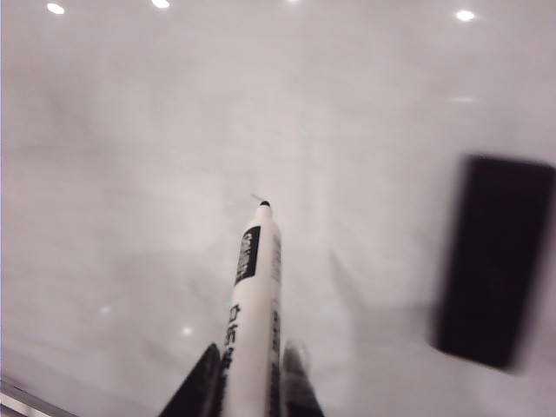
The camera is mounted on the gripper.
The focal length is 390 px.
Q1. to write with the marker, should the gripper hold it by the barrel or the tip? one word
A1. Barrel

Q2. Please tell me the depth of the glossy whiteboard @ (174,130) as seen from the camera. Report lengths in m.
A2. approximately 0.327 m

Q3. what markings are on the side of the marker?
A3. It has black lettering and a dark label patch near the tip.

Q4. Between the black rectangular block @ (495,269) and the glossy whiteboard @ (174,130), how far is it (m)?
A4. approximately 0.255 m

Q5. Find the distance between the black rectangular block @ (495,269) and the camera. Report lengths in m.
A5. approximately 0.231 m

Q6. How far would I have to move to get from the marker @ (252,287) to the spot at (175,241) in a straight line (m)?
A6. approximately 0.252 m

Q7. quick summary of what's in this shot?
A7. A gripper holds a white marker with a black tip at a glossy whiteboard, with a black rectangular block off to the right.

